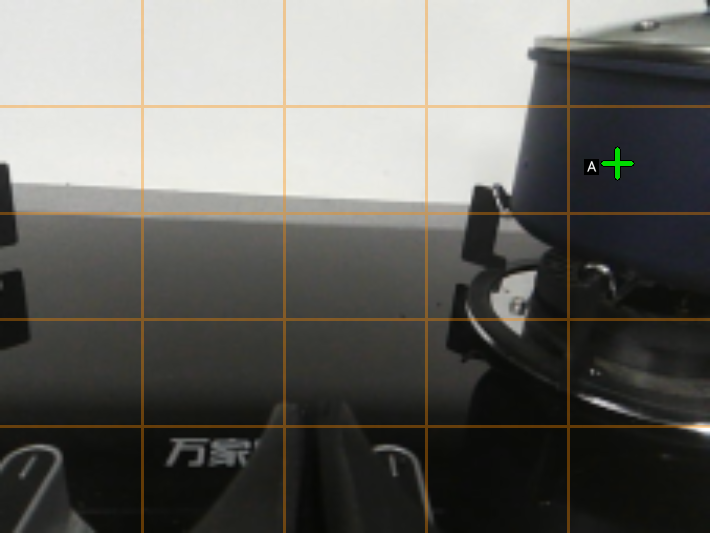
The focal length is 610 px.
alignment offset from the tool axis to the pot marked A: 12.8 cm to the right, 2.5 cm up
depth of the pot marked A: 25.4 cm
